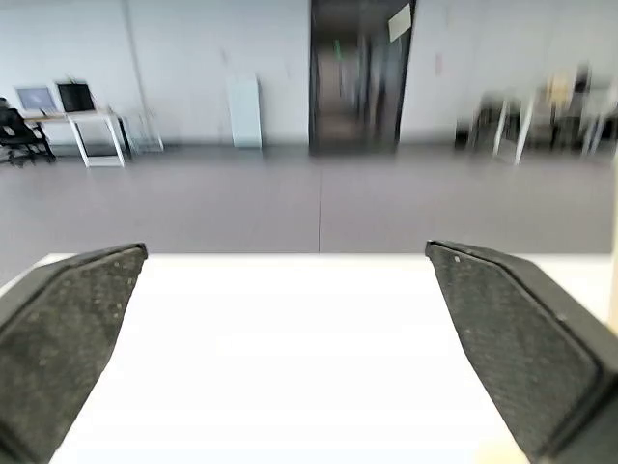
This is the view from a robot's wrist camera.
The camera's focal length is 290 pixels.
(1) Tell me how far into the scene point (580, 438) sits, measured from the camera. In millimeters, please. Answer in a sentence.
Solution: The distance between the lens and point (580, 438) is 50 millimeters.
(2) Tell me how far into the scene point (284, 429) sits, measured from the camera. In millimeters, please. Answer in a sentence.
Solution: The distance between the lens and point (284, 429) is 249 millimeters.
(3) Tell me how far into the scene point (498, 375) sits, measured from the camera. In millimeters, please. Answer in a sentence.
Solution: The distance between the lens and point (498, 375) is 66 millimeters.
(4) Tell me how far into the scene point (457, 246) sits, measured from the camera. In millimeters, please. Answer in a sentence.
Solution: The distance between the lens and point (457, 246) is 81 millimeters.
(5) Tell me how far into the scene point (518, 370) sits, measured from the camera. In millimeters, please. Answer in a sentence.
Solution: The distance between the lens and point (518, 370) is 61 millimeters.
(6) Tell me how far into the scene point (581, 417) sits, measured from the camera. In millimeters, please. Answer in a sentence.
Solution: The distance between the lens and point (581, 417) is 49 millimeters.
